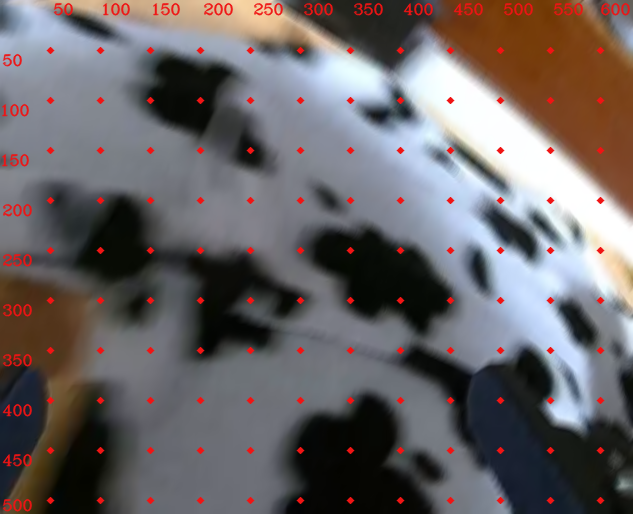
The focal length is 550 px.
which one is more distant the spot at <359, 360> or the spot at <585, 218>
the spot at <585, 218>
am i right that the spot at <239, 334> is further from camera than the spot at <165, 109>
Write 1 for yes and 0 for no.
0
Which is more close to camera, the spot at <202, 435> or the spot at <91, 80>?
the spot at <202, 435>
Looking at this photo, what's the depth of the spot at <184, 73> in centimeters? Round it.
~25 cm
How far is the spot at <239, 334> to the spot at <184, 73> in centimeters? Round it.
~13 cm
